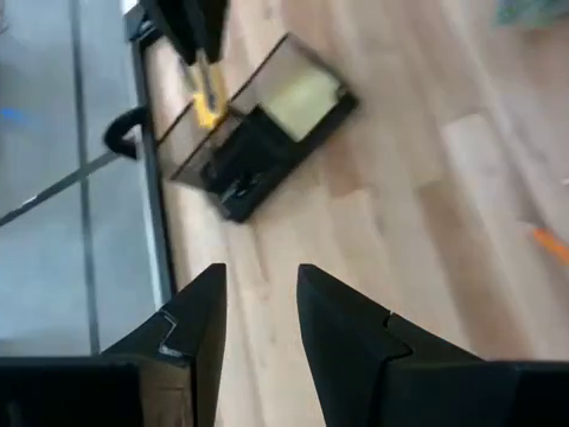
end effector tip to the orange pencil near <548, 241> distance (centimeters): 32.0
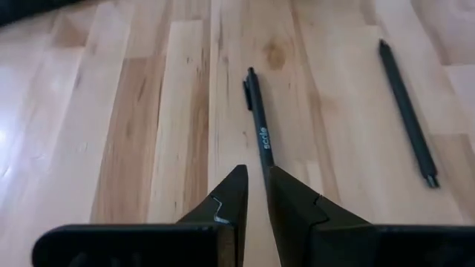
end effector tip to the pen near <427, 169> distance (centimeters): 14.9
